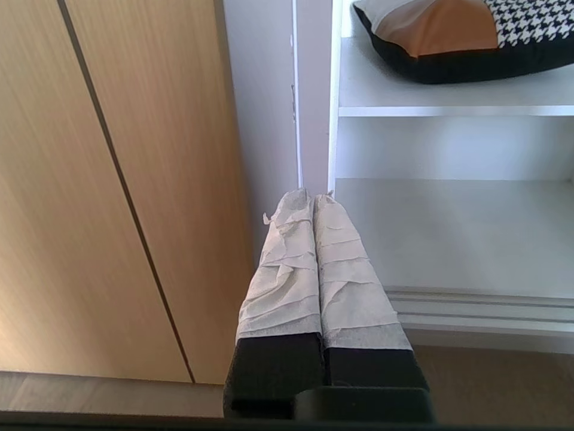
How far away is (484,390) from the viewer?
852 mm

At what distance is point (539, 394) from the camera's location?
842mm

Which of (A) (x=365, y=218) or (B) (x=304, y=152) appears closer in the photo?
(B) (x=304, y=152)

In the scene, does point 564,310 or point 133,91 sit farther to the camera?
point 564,310

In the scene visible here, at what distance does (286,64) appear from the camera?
53.8 centimetres

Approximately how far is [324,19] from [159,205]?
336 mm

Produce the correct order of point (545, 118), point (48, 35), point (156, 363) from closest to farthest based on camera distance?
1. point (48, 35)
2. point (156, 363)
3. point (545, 118)

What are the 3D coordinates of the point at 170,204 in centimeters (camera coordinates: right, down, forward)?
(-16.3, -1.5, 53.7)

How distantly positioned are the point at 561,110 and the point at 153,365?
902mm

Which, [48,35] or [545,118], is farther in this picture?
[545,118]

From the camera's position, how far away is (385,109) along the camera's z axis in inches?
27.41

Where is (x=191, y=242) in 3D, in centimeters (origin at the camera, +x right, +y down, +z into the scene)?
(-14.4, 4.0, 57.9)

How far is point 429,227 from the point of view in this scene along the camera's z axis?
1096 mm

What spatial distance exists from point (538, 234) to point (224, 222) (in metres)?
0.909

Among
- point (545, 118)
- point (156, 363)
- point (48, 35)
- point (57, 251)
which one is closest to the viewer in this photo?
point (48, 35)

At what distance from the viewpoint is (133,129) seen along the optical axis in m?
0.472

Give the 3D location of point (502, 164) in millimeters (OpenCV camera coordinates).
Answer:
(662, -155, 1225)

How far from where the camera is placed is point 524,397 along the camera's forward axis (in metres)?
0.839

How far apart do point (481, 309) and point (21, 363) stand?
1.056 metres

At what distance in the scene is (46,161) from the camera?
0.505 m

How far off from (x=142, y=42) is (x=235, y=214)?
24.0 centimetres

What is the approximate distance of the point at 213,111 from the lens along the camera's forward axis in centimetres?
45.4

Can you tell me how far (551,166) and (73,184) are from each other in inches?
51.21
